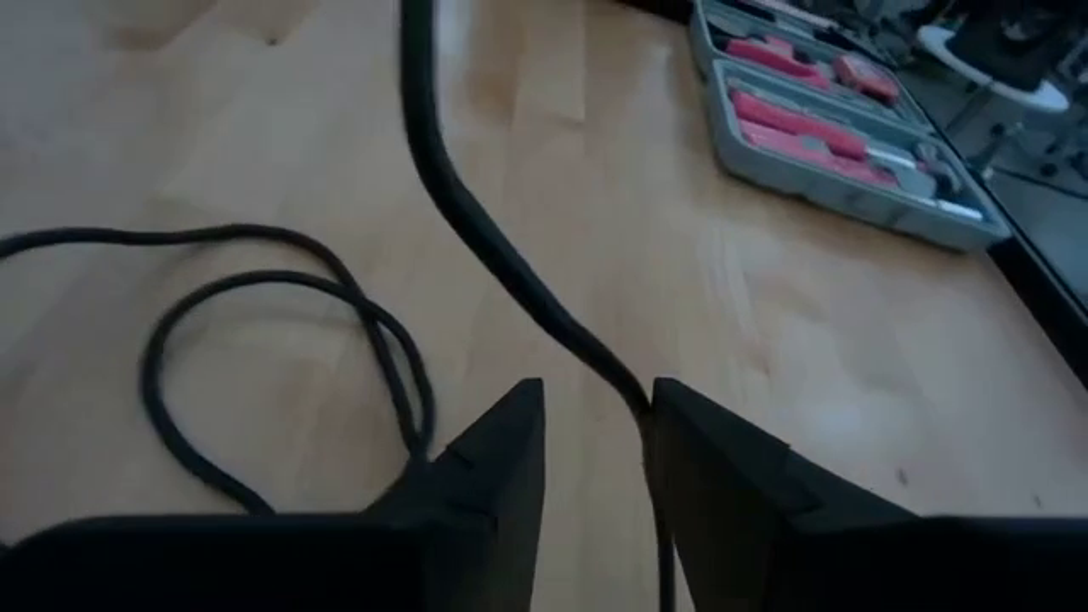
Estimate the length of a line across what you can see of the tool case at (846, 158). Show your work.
Actual size ≈ 20.5 cm
Edge pixels: (707, 108), (998, 213)
Size in the image = √((998 - 707)² + (213 - 108)²) = 309 px
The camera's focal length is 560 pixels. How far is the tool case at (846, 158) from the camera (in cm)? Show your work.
Depth = focal length · actual size / size in the image = 560 · 20.5 / 309 = 37.2 cm
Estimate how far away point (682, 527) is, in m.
0.09
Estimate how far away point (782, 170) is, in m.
0.33
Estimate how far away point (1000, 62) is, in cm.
131.3
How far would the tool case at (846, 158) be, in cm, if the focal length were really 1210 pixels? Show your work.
Depth = focal length · actual size / size in the image = 1210 · 20.5 / 309 = 80.3 cm
